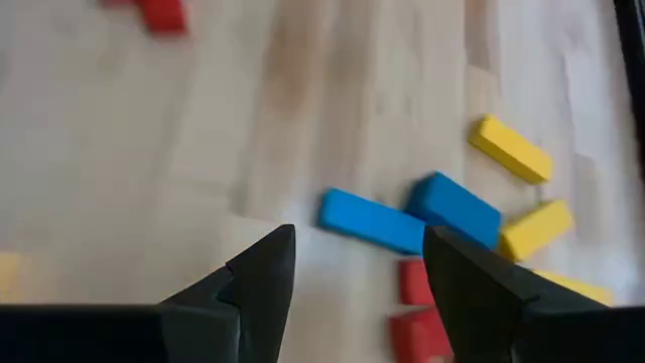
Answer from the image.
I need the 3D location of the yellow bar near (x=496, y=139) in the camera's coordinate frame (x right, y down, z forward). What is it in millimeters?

140, -37, 271

